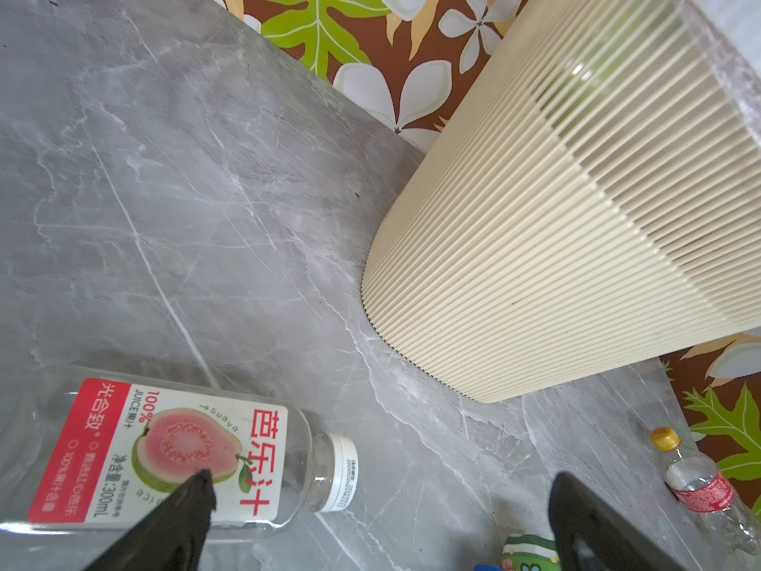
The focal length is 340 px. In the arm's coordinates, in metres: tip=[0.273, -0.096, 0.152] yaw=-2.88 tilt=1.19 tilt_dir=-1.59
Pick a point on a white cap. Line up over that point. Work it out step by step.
White cap: at (345, 451)
Where the gripper would land: (263, 525)
Offset right in the picture ≈ 0.042 m
Offset up in the picture ≈ 0.036 m
Picture right, in the arm's axes = (cos(yaw), sin(yaw)) = (cos(-2.88), sin(-2.88)) = (-0.966, -0.259)
Picture up, in the arm's axes = (-sin(yaw), cos(yaw)) = (0.259, -0.966)
Move = offset right · picture right + offset up · picture up = 0.042 · (-0.966, -0.259) + 0.036 · (0.259, -0.966) = (-0.031, -0.046) m
New position = tip + move = (0.273, -0.096) + (-0.031, -0.046) = (0.242, -0.142) m
Distance to move = √((-0.031)² + (-0.046)²) = 0.055 m
Lined up before the move (within 0.02 m)? 0.055 ≥ 0.02, so no
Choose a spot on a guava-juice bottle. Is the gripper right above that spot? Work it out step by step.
Guava-juice bottle: at (104, 439)
Where the gripper would land: (263, 525)
Offset right in the picture ≈ -0.072 m
Offset up in the picture ≈ 0.025 m
Picture right, in the arm's axes = (cos(yaw), sin(yaw)) = (cos(-2.88), sin(-2.88)) = (-0.966, -0.259)
Picture up, in the arm's axes = (-sin(yaw), cos(yaw)) = (0.259, -0.966)
Move = offset right · picture right + offset up · picture up = -0.072 · (-0.966, -0.259) + 0.025 · (0.259, -0.966) = (0.076, -0.006) m
New position = tip + move = (0.273, -0.096) + (0.076, -0.006) = (0.349, -0.102) m
Distance to move = √(0.076² + (-0.006)²) = 0.076 m
Lined up (within 0.02 m)? 0.076 ≥ 0.02, so no
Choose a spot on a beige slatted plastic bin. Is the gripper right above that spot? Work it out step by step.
Beige slatted plastic bin: at (585, 240)
Where the gripper would land: (263, 525)
Offset right in the picture ≈ 0.105 m
Offset up in the picture ≈ 0.116 m
Picture right, in the arm's axes = (cos(yaw), sin(yaw)) = (cos(-2.88), sin(-2.88)) = (-0.966, -0.259)
Picture up, in the arm's axes = (-sin(yaw), cos(yaw)) = (0.259, -0.966)
Move = offset right · picture right + offset up · picture up = 0.105 · (-0.966, -0.259) + 0.116 · (0.259, -0.966) = (-0.071, -0.139) m
New position = tip + move = (0.273, -0.096) + (-0.071, -0.139) = (0.202, -0.235) m
Distance to move = √((-0.071)² + (-0.139)²) = 0.156 m
Lined up (within 0.02 m)? 0.156 ≥ 0.02, so no
